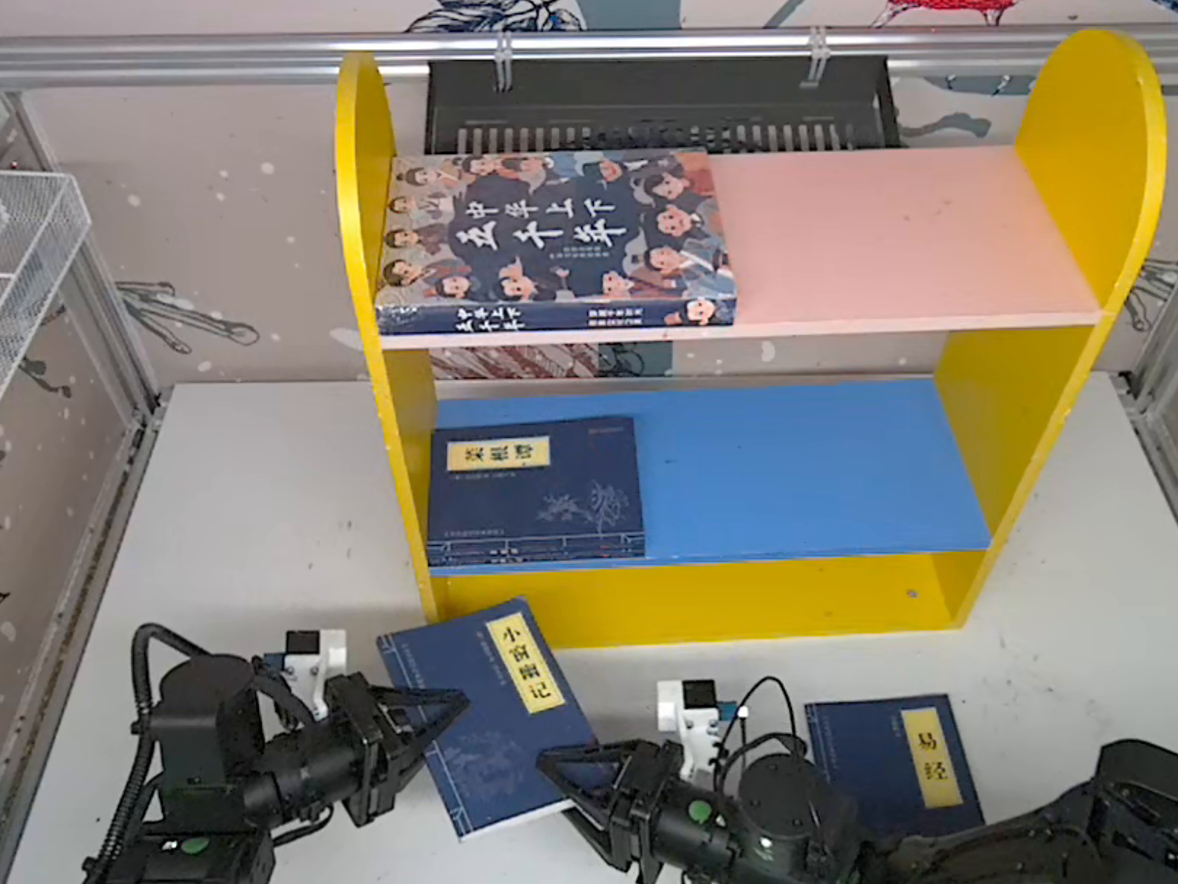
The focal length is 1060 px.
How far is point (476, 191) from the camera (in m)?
0.76
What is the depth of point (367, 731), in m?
0.71
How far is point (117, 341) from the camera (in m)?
1.19
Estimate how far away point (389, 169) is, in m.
0.77
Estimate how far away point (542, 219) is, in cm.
74.1
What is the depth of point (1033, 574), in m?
1.07
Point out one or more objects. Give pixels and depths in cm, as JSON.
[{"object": "blue book under colourful book", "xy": [519, 492], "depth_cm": 92.8}, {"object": "colourful illustrated thick book", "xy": [479, 241], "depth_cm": 72.3}, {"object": "black vent panel", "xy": [546, 107], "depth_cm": 95.5}, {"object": "yellow pink blue bookshelf", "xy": [900, 353], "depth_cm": 125.2}]
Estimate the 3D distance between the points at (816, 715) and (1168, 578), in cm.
42.0
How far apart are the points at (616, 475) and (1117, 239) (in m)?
0.43
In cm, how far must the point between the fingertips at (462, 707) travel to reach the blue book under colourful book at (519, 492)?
20.7
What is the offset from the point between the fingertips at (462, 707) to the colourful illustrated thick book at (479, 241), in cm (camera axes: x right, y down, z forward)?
2.2, -33.5, -8.0
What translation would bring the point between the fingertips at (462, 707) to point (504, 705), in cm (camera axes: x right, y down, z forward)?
3.2, -0.1, 0.0
